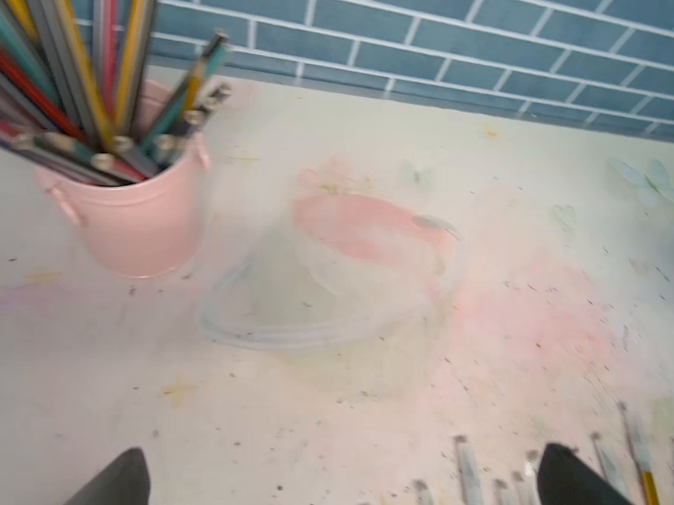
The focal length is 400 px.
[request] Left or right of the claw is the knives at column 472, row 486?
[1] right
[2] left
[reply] 1
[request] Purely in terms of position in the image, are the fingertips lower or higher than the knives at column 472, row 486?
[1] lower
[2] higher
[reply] 2
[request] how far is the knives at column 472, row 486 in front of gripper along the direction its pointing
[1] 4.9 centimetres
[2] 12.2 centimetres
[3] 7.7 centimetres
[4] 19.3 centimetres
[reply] 2
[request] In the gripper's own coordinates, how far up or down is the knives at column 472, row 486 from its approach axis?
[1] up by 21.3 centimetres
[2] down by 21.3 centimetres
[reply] 2
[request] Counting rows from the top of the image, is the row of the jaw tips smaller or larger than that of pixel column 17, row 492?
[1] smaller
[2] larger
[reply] 1
